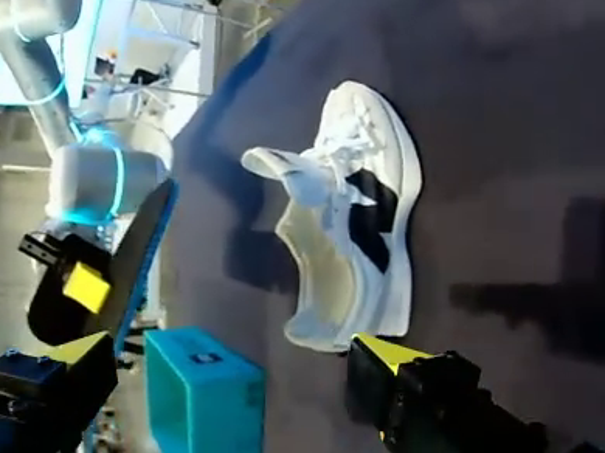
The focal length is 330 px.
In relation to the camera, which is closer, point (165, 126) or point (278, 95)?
point (278, 95)

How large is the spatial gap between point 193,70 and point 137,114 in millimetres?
1537

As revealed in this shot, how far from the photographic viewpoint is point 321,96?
0.46 m

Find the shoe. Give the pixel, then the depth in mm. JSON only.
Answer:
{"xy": [352, 225], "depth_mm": 293}

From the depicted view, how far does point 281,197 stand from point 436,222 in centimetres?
27.9

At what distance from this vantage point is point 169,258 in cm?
104.3

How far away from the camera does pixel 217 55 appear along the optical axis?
2.81 metres

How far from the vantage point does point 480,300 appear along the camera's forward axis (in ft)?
0.87

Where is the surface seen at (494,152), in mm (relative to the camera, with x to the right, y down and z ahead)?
(179, -63, 259)

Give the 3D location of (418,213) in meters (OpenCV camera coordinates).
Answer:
(0.121, -0.013, 0.328)

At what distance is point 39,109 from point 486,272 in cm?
80.7

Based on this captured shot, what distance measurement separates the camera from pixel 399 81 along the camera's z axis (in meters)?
0.34

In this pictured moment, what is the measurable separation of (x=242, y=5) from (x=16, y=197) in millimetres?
5577

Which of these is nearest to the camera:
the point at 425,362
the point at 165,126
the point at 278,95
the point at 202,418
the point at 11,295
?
the point at 425,362

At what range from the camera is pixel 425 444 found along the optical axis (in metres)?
0.06

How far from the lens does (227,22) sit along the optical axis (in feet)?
8.80

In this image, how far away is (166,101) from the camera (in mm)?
3606

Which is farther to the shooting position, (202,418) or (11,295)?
(11,295)
